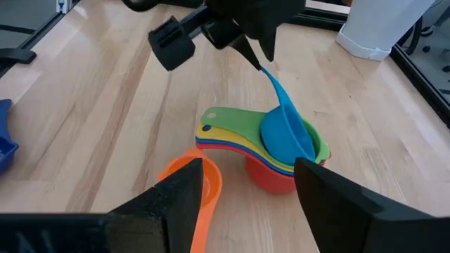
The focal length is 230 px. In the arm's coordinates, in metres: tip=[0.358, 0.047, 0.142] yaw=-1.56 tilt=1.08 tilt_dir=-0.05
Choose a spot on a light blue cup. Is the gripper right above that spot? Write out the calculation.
Light blue cup: at (285, 135)
Spot straight below the gripper: (221, 248)
Gap right in the picture ~ 0.055 m
Gap up in the picture ~ 0.082 m
Picture right, in the arm's axes = (cos(yaw), sin(yaw)) = (cos(-1.56), sin(-1.56)) = (0.011, -1.000)
Picture up, in the arm's axes = (-sin(yaw), cos(yaw)) = (1.000, 0.011)
Move = gap right * picture right + gap up * picture up = 0.055 * (0.011, -1.000) + 0.082 * (1.000, 0.011) = (0.083, -0.054) m
Target = tip + move = (0.358, 0.047) + (0.083, -0.054) = (0.441, -0.007) m
Distance to move = sqrt(0.083**2 + (-0.054)**2) = 0.099 m
Lined up (within 0.02 m)? 0.099 >= 0.02, so no
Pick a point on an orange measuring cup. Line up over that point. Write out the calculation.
Orange measuring cup: at (211, 172)
Spot straight below the gripper: (221, 248)
Gap right in the picture ~ -0.013 m
Gap up in the picture ~ 0.067 m
Picture right, in the arm's axes = (cos(yaw), sin(yaw)) = (cos(-1.56), sin(-1.56)) = (0.011, -1.000)
Picture up, in the arm's axes = (-sin(yaw), cos(yaw)) = (1.000, 0.011)
Move = gap right * picture right + gap up * picture up = -0.013 * (0.011, -1.000) + 0.067 * (1.000, 0.011) = (0.067, 0.014) m
Target = tip + move = (0.358, 0.047) + (0.067, 0.014) = (0.425, 0.061) m
Distance to move = sqrt(0.067**2 + 0.014**2) = 0.068 m
Lined up before the move (within 0.02 m)? 0.068 >= 0.02, so no
